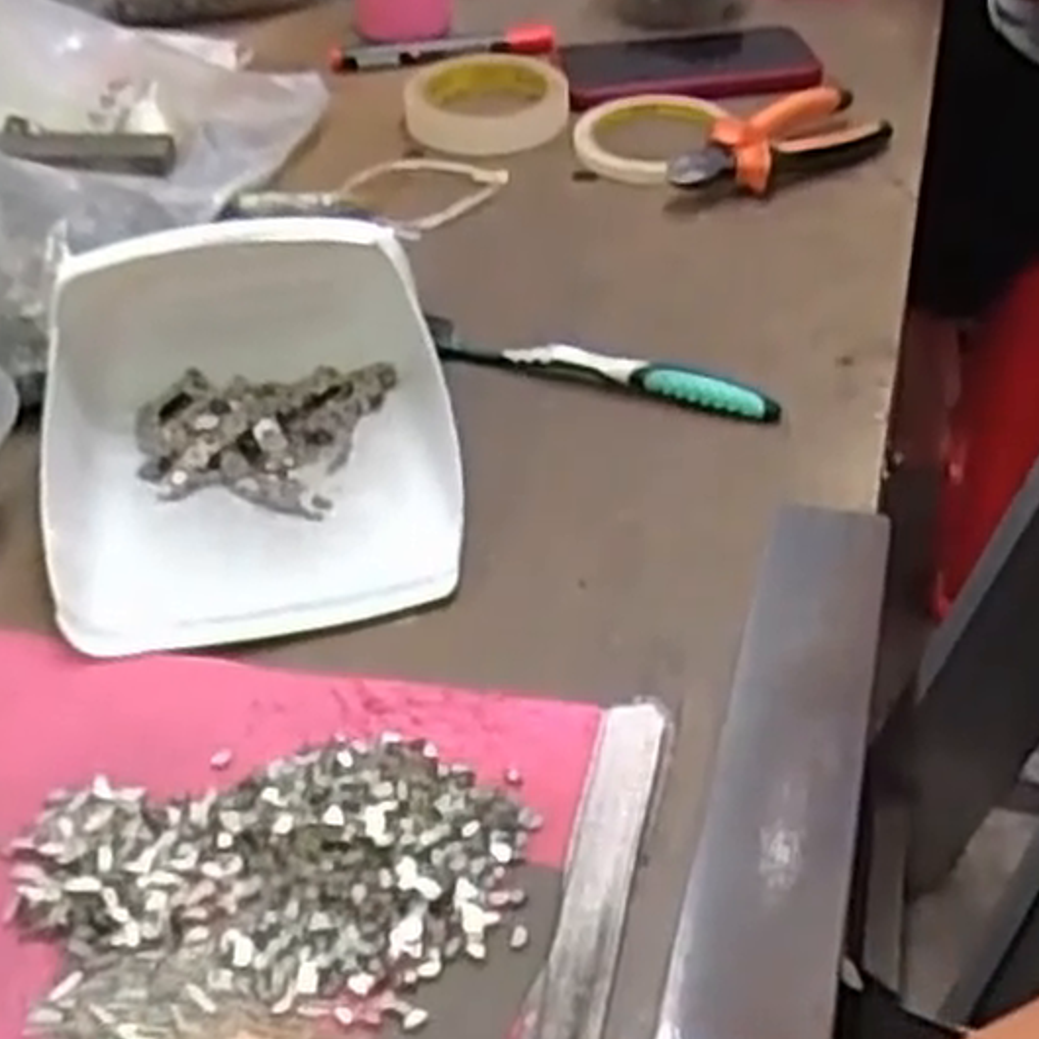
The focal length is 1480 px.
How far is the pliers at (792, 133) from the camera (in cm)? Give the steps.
Edge pixels: (680, 190), (886, 120)
True span across the view ≈ 12.5 cm
Span in pixels = sqrt((886 - 680)^2 + (190 - 120)^2) = 218 px
Distance from the camera = focal length * true span / span in pixels = 1480 * 12.5 / 218 = 84.9 cm
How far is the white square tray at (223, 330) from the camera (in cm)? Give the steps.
Edge pixels: (250, 218), (250, 643)
True span across the view ≈ 16.6 cm
Span in pixels = 643 - 218 = 425 px
Distance from the camera = focal length * true span / span in pixels = 1480 * 16.6 / 425 = 57.8 cm
